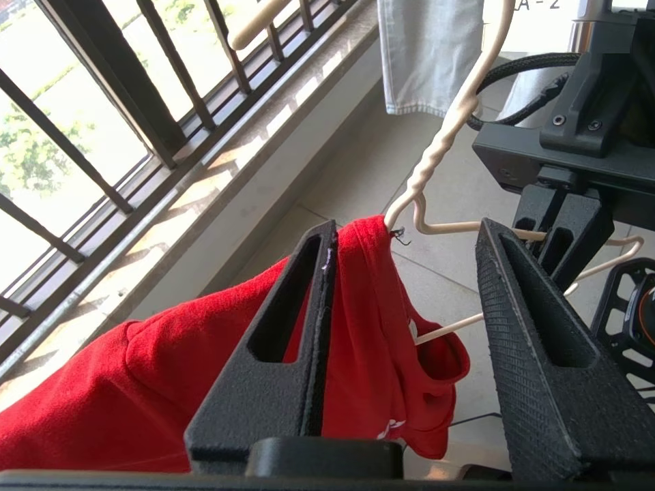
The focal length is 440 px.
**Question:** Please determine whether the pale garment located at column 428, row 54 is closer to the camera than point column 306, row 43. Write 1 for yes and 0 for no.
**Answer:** 1

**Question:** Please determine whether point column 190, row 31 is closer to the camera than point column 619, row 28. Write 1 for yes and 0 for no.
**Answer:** 0

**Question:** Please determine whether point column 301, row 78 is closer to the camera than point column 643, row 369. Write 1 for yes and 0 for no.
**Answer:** 0

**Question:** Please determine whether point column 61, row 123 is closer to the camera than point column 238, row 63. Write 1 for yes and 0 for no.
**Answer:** 1

